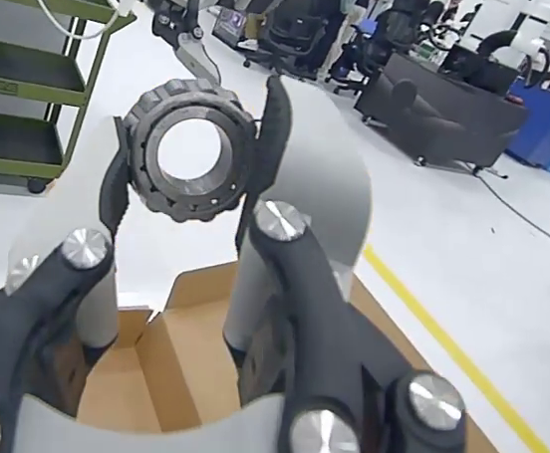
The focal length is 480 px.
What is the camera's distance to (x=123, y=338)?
0.621 meters

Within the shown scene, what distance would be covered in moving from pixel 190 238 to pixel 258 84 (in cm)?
208.7

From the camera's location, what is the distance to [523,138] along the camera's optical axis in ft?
14.769

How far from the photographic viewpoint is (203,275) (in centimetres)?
62.9

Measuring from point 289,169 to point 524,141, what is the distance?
4.971 meters

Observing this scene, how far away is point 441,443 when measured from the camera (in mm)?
75

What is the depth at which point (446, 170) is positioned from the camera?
379.6cm

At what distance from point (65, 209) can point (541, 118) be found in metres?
4.937

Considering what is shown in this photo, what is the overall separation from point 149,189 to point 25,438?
0.225ft

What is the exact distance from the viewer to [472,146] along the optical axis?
11.415 feet

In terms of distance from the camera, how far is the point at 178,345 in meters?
0.596

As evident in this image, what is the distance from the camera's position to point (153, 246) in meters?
1.714

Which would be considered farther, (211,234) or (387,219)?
(387,219)

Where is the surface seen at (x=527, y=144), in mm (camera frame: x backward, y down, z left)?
(-4535, -719, -2169)

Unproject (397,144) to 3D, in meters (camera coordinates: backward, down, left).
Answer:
(-3.736, -0.609, -0.885)

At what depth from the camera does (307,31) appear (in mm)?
3770

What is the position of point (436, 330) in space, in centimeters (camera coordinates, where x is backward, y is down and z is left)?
(-218.2, 40.0, -62.5)

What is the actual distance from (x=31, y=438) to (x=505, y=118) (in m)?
3.798

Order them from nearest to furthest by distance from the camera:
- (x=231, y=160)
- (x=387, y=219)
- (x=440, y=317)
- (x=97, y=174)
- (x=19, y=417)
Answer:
(x=19, y=417)
(x=97, y=174)
(x=231, y=160)
(x=440, y=317)
(x=387, y=219)

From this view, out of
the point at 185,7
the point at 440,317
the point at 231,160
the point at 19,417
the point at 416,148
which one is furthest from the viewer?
the point at 416,148

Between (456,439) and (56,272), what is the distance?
0.212 ft

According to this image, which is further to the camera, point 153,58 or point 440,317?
point 153,58

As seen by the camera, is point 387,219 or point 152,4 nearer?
point 152,4
